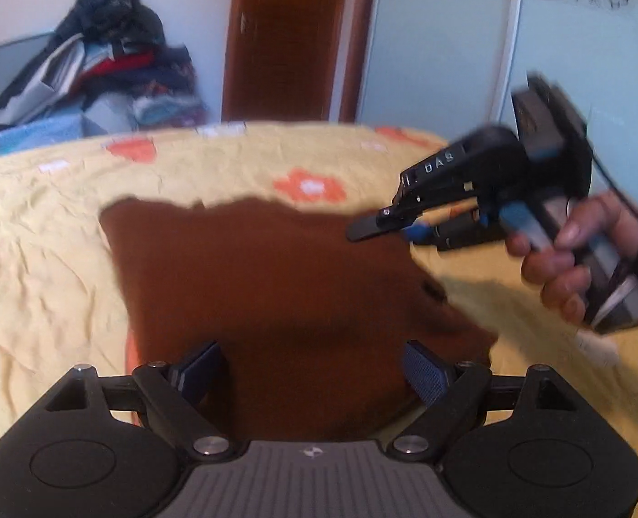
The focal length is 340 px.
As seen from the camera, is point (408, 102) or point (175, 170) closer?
point (175, 170)

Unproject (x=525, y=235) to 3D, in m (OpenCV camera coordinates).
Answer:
(0.139, -0.016, 0.198)

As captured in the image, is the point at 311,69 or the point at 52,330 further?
the point at 311,69

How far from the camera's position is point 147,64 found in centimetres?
152.9

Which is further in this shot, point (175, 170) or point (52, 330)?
point (175, 170)

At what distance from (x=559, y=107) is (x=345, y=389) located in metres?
0.219

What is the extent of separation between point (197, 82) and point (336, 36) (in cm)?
117.6

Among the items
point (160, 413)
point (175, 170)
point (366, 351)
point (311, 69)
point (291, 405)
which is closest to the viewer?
point (160, 413)

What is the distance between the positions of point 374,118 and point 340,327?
1.469m

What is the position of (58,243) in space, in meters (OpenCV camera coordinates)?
(-0.261, -0.017, 0.269)

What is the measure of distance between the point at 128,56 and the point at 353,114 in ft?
4.160

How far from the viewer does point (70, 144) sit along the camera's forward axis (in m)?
0.526

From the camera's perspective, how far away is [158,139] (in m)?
0.565

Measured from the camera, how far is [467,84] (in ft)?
3.141

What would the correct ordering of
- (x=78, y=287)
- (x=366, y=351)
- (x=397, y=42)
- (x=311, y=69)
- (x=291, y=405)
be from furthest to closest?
1. (x=311, y=69)
2. (x=397, y=42)
3. (x=78, y=287)
4. (x=366, y=351)
5. (x=291, y=405)

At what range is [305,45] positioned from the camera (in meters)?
2.292

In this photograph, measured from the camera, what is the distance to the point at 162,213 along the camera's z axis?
273 mm

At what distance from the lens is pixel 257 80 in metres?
2.276

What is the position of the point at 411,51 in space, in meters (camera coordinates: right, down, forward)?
(0.373, -0.833, 1.150)

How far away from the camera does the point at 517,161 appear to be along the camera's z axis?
0.611 ft

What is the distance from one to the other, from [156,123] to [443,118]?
156.9 cm

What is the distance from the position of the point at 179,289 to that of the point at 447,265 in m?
0.253

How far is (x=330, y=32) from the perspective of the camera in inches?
91.25
